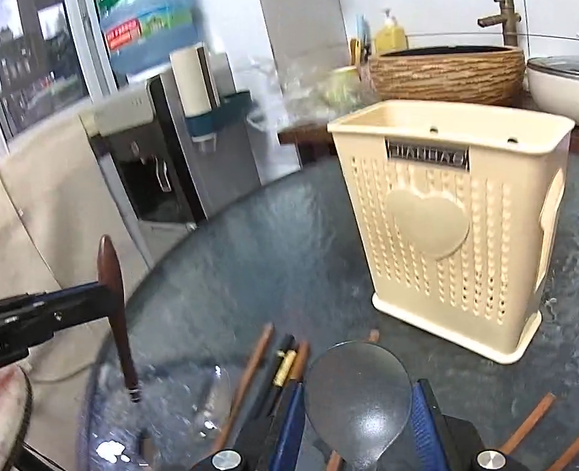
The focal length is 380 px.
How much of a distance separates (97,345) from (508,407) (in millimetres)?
1225

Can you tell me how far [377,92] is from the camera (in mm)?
861

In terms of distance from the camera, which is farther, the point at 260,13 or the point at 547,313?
the point at 260,13

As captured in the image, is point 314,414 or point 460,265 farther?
point 460,265

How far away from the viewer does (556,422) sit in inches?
6.49

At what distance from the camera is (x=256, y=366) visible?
289 millimetres

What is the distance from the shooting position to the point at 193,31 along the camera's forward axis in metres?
0.934

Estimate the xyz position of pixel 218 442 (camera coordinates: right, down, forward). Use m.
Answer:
(-0.056, 0.143, 0.234)

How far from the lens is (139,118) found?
0.883m

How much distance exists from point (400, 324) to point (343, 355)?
0.178 metres

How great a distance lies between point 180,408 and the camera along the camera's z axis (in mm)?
273

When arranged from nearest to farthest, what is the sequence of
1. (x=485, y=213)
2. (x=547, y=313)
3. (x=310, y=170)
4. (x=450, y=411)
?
(x=485, y=213) < (x=450, y=411) < (x=547, y=313) < (x=310, y=170)

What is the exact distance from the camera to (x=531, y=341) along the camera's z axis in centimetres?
22.4

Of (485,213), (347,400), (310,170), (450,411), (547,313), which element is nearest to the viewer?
(347,400)

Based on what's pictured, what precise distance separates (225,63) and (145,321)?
84.2 cm

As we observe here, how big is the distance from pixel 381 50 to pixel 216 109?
552 millimetres

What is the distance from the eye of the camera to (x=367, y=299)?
32.0 centimetres

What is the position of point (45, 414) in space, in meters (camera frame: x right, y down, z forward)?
(-0.813, 0.511, 0.912)

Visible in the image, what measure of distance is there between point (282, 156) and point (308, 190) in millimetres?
542

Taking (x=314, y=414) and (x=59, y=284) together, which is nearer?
(x=314, y=414)

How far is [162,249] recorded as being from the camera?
117.3cm

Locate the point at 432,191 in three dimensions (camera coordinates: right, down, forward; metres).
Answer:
(0.079, -0.026, 0.199)

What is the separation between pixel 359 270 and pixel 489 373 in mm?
170
